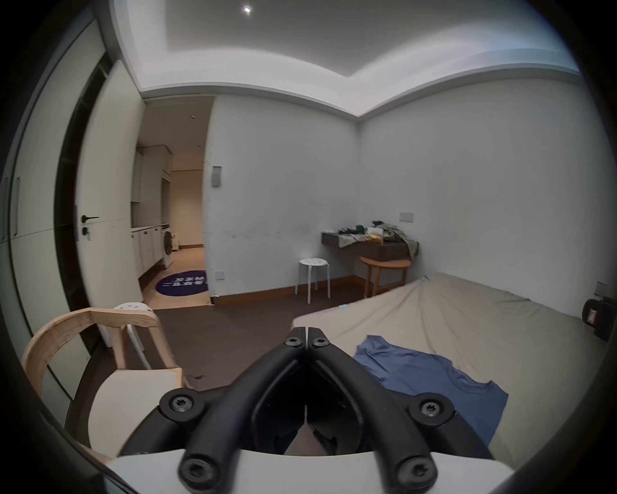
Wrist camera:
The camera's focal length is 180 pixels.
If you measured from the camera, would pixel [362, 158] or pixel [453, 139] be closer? pixel [453, 139]
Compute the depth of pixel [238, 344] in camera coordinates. around 3.9 feet
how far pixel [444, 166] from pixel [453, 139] around 0.9 feet
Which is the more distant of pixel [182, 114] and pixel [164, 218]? pixel [164, 218]
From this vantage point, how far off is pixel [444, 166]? around 4.3 feet
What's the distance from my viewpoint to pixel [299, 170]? around 6.4 feet
